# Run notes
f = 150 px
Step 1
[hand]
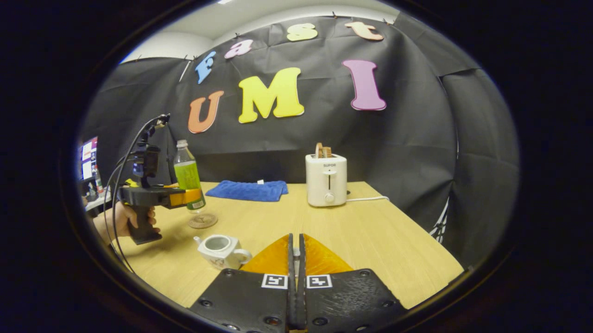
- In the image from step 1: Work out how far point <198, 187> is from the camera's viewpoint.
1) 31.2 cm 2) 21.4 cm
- 1
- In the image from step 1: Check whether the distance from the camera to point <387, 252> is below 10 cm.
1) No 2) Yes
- 1
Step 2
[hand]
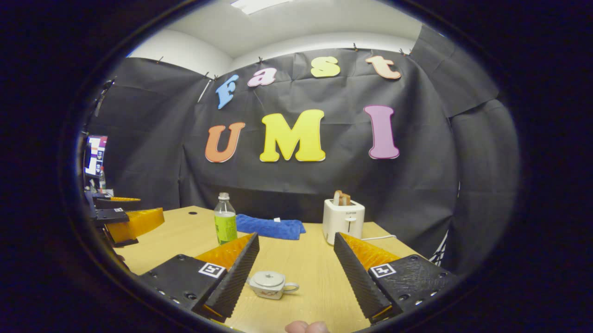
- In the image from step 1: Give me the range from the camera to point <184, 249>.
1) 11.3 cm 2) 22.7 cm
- 2
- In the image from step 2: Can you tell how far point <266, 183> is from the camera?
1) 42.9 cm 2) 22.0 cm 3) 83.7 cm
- 3
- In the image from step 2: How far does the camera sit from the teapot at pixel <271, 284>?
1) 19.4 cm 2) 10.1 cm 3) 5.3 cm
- 1
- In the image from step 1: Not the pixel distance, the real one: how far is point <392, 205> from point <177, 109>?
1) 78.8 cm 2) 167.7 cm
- 2
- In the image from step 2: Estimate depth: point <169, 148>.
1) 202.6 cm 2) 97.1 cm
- 2
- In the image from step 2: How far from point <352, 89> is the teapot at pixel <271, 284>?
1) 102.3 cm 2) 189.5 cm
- 1
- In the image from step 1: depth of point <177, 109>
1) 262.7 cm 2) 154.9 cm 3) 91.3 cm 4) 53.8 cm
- 3
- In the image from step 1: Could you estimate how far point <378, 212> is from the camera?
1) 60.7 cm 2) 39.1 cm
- 2
